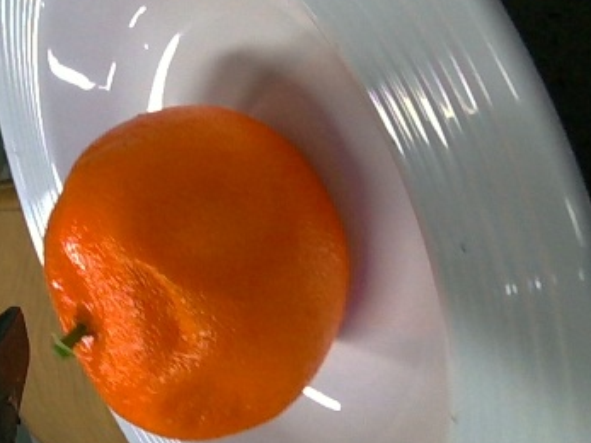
Hey, how wide's the orange seen at x=198, y=251? Roughly is fine.
approx. 61 millimetres

